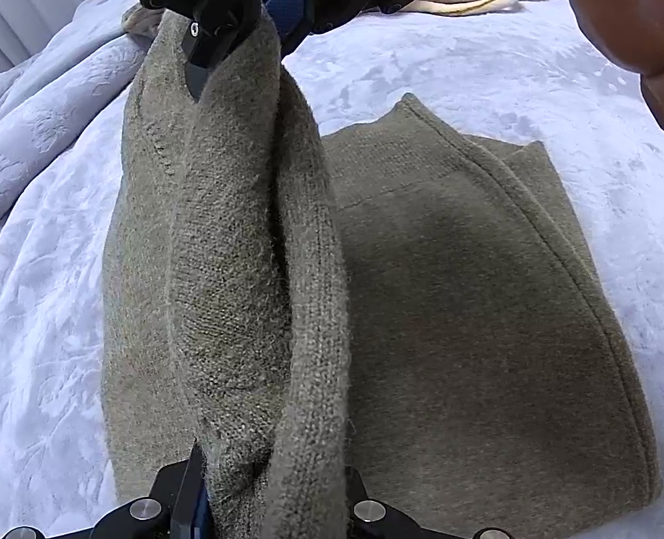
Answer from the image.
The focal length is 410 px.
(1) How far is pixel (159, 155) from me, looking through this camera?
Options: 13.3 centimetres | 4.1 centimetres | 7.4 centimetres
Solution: 13.3 centimetres
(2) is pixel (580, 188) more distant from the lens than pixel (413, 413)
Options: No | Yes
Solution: Yes
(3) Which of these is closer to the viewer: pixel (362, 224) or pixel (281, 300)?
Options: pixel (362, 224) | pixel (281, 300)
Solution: pixel (281, 300)
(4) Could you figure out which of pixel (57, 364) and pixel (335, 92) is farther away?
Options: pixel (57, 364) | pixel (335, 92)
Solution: pixel (335, 92)
